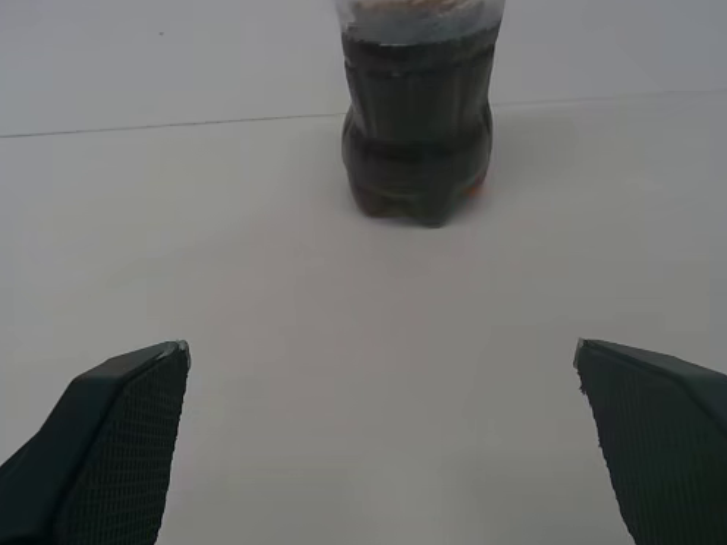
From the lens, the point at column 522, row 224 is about 0.223 metres away.
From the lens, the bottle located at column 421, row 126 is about 0.201 metres away.
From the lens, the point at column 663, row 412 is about 0.078 metres away.
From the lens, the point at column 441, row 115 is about 0.200 metres away.
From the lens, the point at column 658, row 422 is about 0.079 metres away.
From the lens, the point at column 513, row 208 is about 0.230 metres away.
